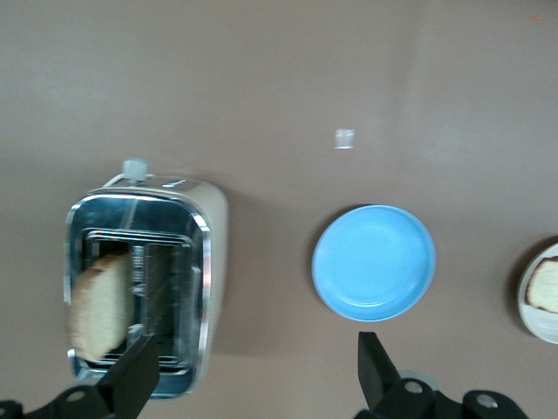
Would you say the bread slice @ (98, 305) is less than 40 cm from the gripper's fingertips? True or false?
True
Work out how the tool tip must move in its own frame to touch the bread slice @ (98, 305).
Left: 17.4 cm, then down: 4.6 cm, then forward: 16.9 cm
